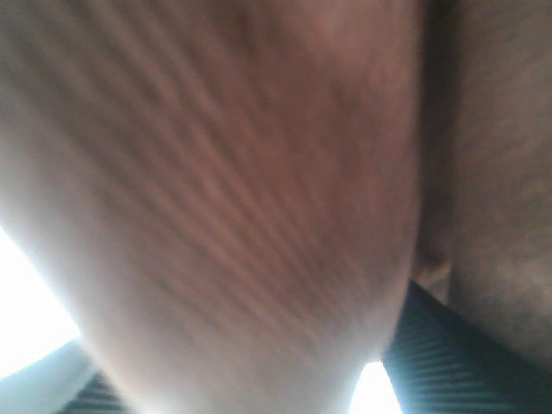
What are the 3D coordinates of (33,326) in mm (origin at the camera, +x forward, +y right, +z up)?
(346, -193, -107)

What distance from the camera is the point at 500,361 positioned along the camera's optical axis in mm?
76

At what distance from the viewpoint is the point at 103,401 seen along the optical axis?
0.066 metres

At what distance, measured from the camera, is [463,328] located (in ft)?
0.286

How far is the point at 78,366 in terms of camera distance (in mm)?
73

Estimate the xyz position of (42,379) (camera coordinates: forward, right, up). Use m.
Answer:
(0.069, -0.037, -0.029)

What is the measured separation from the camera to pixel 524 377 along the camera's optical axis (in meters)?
0.071

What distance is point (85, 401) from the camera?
0.204 ft

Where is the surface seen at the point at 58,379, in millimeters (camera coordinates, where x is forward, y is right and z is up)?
(69, -34, -30)

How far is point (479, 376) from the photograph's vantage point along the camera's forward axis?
7.1 cm

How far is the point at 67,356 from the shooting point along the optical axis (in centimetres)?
7.5

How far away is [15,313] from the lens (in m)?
0.356
